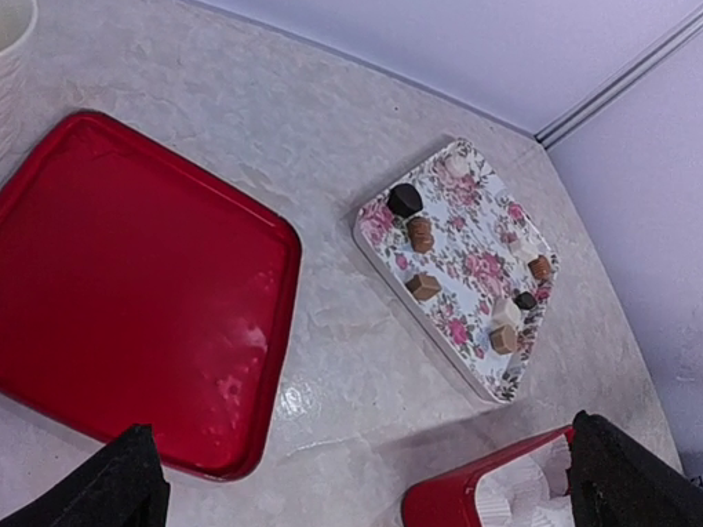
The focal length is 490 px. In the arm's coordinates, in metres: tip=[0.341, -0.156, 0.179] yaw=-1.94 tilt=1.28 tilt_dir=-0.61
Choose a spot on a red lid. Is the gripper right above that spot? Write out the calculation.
Red lid: at (117, 294)
Going straight down, the gripper lands at: (150, 505)
Offset right in the image ≈ -0.040 m
Offset up in the image ≈ 0.107 m
Image right, in the arm's axes = (cos(yaw), sin(yaw)) = (cos(-1.94), sin(-1.94)) = (-0.361, -0.933)
Image up, in the arm's axes = (-sin(yaw), cos(yaw)) = (0.933, -0.361)
Move = offset right · image right + offset up · image up = -0.040 · (-0.361, -0.933) + 0.107 · (0.933, -0.361) = (0.114, -0.001) m
Goal = tip + move = (0.341, -0.156) + (0.114, -0.001) = (0.455, -0.157) m
Distance to move = √(0.114² + (-0.001)²) = 0.114 m
Lined up (within 0.02 m)? 0.114 ≥ 0.02, so no
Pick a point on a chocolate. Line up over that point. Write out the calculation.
Chocolate: at (405, 203)
Going straight down, the gripper lands at: (150, 505)
Offset right in the image ≈ 0.169 m
Offset up in the image ≈ 0.276 m
Image right, in the arm's axes = (cos(yaw), sin(yaw)) = (cos(-1.94), sin(-1.94)) = (-0.361, -0.933)
Image up, in the arm's axes = (-sin(yaw), cos(yaw)) = (0.933, -0.361)
Move = offset right · image right + offset up · image up = 0.169 · (-0.361, -0.933) + 0.276 · (0.933, -0.361) = (0.196, -0.257) m
Goal = tip + move = (0.341, -0.156) + (0.196, -0.257) = (0.537, -0.413) m
Distance to move = √(0.196² + (-0.257)²) = 0.323 m
Already lined up (within 0.02 m)? 0.323 ≥ 0.02, so no
